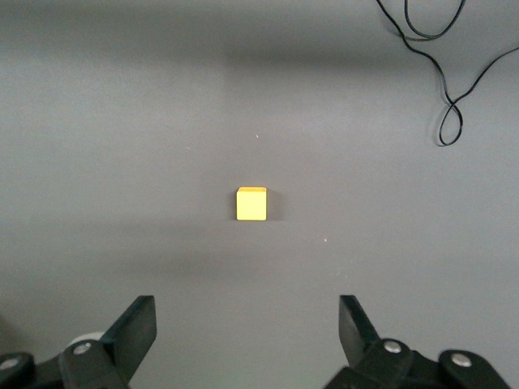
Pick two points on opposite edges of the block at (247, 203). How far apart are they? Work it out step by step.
True size ≈ 5.0 cm
Endpoints: (237, 203), (266, 203)
Size in the image = 266 − 237 = 29 px
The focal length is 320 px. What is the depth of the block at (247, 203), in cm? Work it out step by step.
Distance from the camera = focal length × true size ÷ size in the image = 320 × 5.0 ÷ 29 = 55.2 cm
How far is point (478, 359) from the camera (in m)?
0.097
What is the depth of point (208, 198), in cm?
59.8
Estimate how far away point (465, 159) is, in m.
0.578
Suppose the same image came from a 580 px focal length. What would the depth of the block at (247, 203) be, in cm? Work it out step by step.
Distance from the camera = focal length × true size ÷ size in the image = 580 × 5.0 ÷ 29 = 100.0 cm
